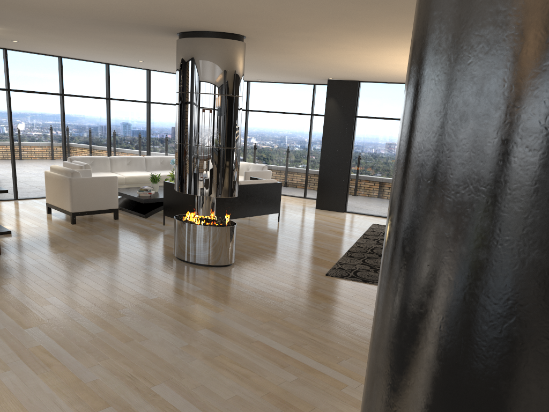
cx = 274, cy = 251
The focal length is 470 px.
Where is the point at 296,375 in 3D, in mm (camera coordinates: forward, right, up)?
(3566, 164, -937)

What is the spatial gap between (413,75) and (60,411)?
2.89 metres

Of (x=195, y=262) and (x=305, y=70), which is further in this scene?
(x=305, y=70)

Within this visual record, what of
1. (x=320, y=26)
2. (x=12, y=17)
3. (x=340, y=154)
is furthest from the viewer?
(x=340, y=154)

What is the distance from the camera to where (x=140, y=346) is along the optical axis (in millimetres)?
3833

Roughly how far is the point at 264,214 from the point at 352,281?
315cm

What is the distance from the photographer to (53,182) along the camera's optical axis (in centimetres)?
783

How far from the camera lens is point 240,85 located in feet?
18.0

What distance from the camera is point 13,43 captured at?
25.0 feet

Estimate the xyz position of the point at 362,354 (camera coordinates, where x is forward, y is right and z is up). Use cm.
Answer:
(397, 74, -87)

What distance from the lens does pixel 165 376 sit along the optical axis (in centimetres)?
343

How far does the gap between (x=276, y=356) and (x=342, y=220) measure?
5.99m

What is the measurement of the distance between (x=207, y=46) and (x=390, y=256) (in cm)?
489

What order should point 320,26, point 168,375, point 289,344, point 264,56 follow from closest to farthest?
1. point 168,375
2. point 289,344
3. point 320,26
4. point 264,56

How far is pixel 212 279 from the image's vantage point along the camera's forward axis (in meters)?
5.54

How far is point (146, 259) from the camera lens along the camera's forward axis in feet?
20.0

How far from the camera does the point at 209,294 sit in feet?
16.6

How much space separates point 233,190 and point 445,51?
4964 mm

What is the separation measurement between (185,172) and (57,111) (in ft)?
17.0

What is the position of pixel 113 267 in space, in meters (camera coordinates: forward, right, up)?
(5.68, -1.93, -0.20)

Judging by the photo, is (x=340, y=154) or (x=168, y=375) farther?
(x=340, y=154)

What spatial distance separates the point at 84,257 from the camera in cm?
600

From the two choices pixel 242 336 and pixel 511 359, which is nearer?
pixel 511 359
